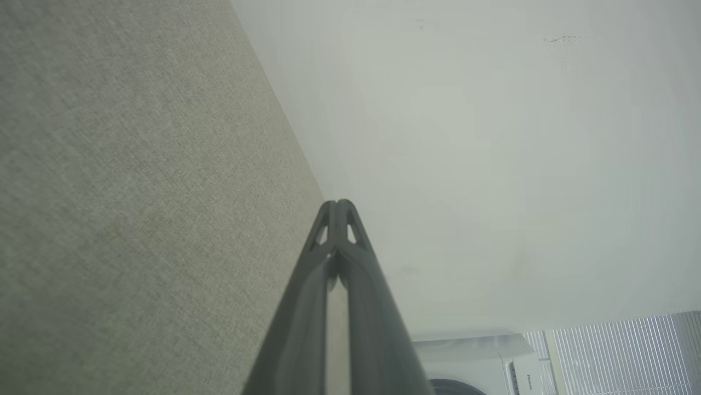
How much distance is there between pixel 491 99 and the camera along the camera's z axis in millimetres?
567

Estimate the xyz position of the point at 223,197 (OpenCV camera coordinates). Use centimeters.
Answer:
(-9.9, 0.7, 21.1)

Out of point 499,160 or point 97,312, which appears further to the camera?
point 499,160

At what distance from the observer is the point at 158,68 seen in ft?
0.583

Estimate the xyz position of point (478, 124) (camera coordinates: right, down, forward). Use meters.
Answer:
(0.290, -0.144, 0.600)

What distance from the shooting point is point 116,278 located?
0.129 meters

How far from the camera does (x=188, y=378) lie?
0.152m

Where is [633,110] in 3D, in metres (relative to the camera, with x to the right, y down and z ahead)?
(0.611, -0.167, 0.544)

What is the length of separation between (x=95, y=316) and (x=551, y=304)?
1199 mm

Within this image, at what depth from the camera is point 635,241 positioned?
2.362 ft

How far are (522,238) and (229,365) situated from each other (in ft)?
2.754

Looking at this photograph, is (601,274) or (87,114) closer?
(87,114)

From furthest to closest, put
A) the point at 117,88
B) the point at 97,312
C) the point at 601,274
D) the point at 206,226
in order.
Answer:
1. the point at 601,274
2. the point at 206,226
3. the point at 117,88
4. the point at 97,312

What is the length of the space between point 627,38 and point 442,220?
54.2cm

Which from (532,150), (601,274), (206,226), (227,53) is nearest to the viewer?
(206,226)

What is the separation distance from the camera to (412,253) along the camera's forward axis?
0.854 m

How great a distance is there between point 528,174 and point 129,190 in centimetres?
76.5

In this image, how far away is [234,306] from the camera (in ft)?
0.642

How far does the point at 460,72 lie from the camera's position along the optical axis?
0.543 m

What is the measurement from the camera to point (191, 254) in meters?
0.172

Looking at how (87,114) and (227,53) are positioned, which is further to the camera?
(227,53)

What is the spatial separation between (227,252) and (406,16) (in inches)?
20.22

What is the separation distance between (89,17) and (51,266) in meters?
0.133
